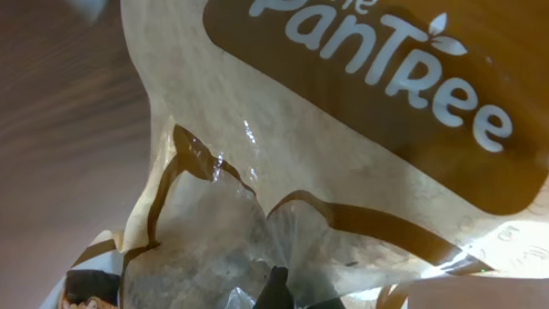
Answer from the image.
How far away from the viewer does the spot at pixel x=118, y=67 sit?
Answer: Roughly 17.1 centimeters.
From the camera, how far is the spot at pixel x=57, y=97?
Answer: Roughly 19.9 centimeters.
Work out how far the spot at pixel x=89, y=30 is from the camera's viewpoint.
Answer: Roughly 16.3 centimeters.
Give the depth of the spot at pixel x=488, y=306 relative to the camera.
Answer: Roughly 19.1 centimeters.
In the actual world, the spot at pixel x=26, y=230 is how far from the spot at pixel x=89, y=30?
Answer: Roughly 24.1 centimeters.
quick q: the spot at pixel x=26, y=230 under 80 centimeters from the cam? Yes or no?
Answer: Yes.
